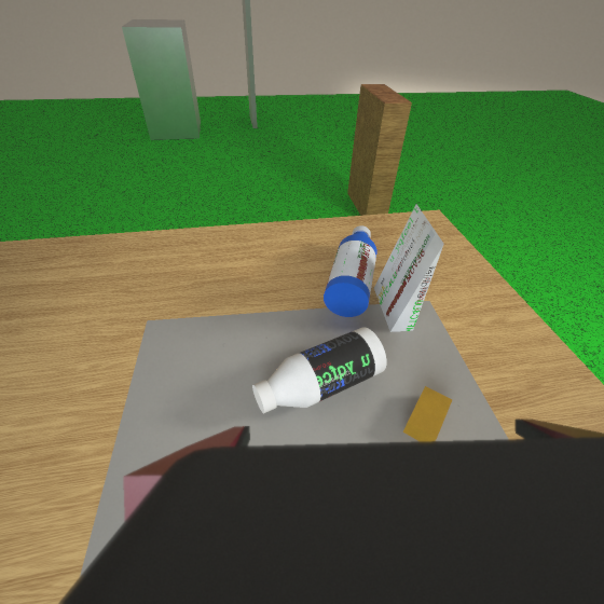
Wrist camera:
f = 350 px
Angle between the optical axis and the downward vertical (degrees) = 47
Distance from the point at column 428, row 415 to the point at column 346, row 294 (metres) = 0.172
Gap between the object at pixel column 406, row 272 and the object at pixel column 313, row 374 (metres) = 0.059
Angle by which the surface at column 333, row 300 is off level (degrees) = 90
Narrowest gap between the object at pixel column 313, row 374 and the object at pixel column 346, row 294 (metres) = 0.052
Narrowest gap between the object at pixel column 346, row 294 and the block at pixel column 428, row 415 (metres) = 0.124
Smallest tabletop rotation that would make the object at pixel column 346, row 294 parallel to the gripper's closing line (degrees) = 75
